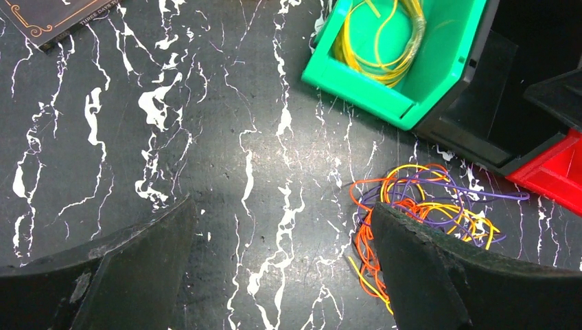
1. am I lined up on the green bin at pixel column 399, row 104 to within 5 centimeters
No
